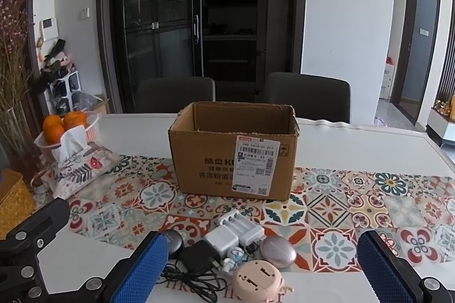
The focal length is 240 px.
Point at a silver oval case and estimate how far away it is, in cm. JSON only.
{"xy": [278, 250], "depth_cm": 36.1}
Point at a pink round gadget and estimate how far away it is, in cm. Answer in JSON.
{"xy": [259, 281], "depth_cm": 30.7}
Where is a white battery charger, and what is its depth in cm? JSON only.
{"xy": [241, 223], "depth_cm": 43.1}
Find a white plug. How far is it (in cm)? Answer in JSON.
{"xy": [222, 240], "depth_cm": 37.4}
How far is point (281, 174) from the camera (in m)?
0.45
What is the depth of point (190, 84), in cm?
87.8
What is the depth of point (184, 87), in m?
0.88
